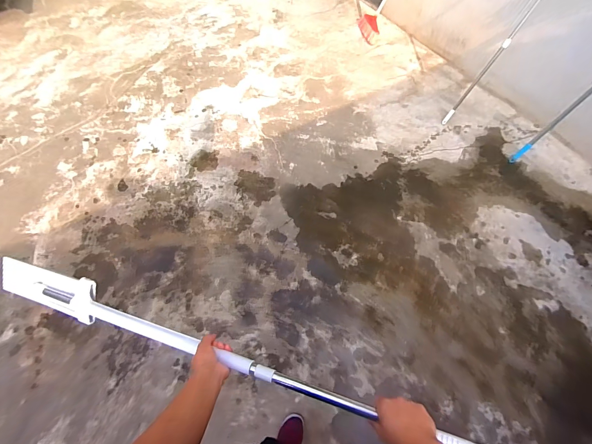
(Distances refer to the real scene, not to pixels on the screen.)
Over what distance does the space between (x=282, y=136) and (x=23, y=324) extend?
1720 mm

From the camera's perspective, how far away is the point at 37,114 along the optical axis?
2.050m

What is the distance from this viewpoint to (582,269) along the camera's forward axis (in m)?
1.449

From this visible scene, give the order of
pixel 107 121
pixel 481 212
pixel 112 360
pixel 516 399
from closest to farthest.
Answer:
1. pixel 516 399
2. pixel 112 360
3. pixel 481 212
4. pixel 107 121

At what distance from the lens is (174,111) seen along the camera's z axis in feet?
6.859

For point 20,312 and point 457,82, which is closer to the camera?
point 20,312

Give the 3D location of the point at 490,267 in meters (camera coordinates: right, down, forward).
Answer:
(0.941, 0.222, 1.497)

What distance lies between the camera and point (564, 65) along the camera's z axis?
165.3cm

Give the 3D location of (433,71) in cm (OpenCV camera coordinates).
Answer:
(97.1, -106.5, 220.3)

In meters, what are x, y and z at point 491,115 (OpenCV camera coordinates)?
(1.276, -0.698, 2.038)

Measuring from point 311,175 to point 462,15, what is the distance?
4.740 feet

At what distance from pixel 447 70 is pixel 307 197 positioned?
143.9 cm

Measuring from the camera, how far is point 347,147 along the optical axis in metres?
1.924

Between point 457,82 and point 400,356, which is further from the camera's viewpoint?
point 457,82

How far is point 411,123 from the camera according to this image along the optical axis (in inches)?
78.14

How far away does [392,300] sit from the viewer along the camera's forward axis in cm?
145.2

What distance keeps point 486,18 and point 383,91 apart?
683 mm

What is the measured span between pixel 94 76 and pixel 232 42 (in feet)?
3.513

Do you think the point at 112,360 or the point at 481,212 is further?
the point at 481,212

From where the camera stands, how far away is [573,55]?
1.607 metres

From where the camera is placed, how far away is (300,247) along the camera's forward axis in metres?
1.613

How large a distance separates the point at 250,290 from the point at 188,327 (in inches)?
13.36

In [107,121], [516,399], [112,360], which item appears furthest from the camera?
[107,121]
